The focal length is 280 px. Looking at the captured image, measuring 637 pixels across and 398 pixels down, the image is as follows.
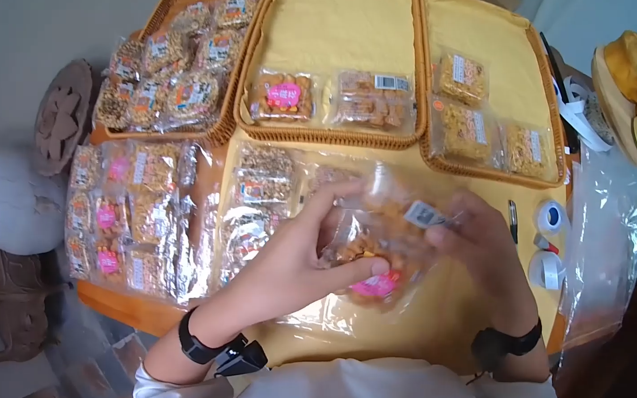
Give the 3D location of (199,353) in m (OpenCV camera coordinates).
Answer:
(-0.125, 0.157, 0.231)

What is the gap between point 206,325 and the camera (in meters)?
0.227

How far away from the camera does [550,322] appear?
0.308 m

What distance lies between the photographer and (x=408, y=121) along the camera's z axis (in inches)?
12.77

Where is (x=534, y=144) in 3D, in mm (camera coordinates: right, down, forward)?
(295, -77, 286)

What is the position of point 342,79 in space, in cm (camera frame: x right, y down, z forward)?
(2.9, -15.2, 32.3)

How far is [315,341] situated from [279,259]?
17.9cm

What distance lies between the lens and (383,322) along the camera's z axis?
0.333 metres

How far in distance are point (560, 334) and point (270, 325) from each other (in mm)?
500

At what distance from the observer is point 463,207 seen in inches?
9.55

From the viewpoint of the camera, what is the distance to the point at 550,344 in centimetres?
30.2

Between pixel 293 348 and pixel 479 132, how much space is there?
370mm

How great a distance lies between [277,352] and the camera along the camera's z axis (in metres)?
0.330

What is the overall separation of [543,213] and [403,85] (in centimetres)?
28.5

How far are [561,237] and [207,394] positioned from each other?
563mm

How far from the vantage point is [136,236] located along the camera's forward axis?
0.323 m

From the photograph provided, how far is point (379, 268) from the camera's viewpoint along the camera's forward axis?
9.05 inches

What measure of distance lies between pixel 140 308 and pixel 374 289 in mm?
397
